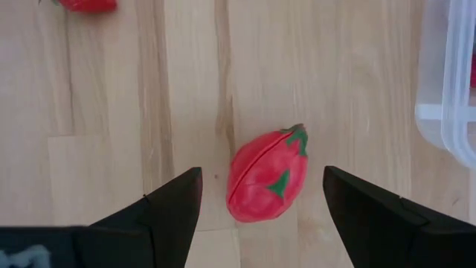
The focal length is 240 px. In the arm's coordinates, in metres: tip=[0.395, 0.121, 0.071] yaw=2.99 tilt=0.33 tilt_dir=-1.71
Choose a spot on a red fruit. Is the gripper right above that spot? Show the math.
Red fruit: pixel (266, 177)
Where the gripper would land: (257, 165)
Error right in the picture ≈ 0.006 m
Error up in the picture ≈ -0.006 m
Picture right, in the arm's axes = (cos(yaw), sin(yaw)) = (cos(2.99), sin(2.99)) = (-0.989, 0.151)
Picture up, in the arm's axes = (-sin(yaw), cos(yaw)) = (-0.151, -0.989)
Move = error right * picture right + error up * picture up = 0.006 * (-0.989, 0.151) + (-0.006) * (-0.151, -0.989) = (-0.005, 0.007) m
New position = tip + move = (0.395, 0.121) + (-0.005, 0.007) = (0.390, 0.128) m
Length of the move = sqrt((-0.005)^2 + 0.007^2) = 0.009 m
Lined up (within 0.02 m)? 0.009 < 0.02, so yes
